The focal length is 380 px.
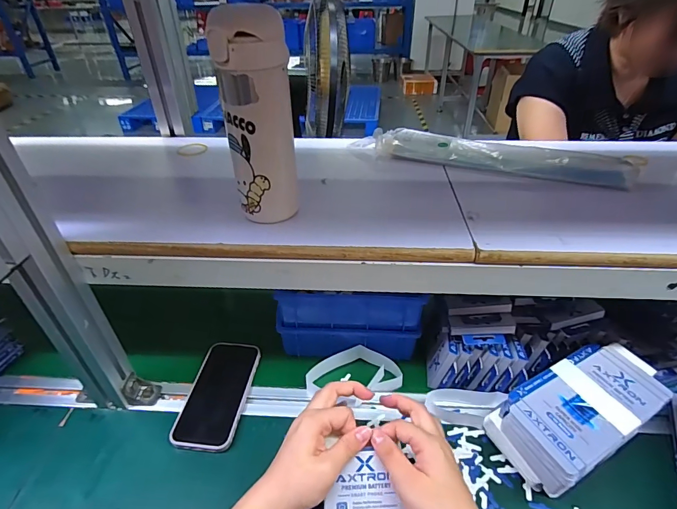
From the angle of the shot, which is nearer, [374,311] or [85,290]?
[85,290]

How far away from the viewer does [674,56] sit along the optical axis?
2.361ft

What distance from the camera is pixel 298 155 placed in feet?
1.848

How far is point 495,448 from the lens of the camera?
1.468 feet

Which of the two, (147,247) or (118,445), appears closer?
(147,247)

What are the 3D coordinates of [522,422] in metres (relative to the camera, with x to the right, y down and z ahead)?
(0.190, 0.174, 0.398)

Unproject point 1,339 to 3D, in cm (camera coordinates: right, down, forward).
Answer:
(-46.6, 11.7, 53.2)

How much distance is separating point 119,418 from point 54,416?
0.266 feet

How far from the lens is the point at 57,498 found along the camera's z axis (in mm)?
412

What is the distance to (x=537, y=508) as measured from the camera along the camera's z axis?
1.320 ft

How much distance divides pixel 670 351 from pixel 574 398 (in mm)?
182

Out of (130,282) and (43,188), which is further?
(43,188)

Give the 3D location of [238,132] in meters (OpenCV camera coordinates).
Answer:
(-0.092, -0.112, 0.354)

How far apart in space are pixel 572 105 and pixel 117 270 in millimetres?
933

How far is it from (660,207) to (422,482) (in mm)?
448

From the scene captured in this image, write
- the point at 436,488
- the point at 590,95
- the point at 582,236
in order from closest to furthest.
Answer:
the point at 436,488 < the point at 582,236 < the point at 590,95

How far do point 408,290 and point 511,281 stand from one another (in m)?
0.124

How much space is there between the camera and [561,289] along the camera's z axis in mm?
417

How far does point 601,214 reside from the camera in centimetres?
45.2

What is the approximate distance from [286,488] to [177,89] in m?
0.569

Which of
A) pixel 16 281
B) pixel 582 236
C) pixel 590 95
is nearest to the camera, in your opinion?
pixel 16 281

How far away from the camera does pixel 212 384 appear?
0.509 metres

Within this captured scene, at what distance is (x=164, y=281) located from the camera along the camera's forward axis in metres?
0.414
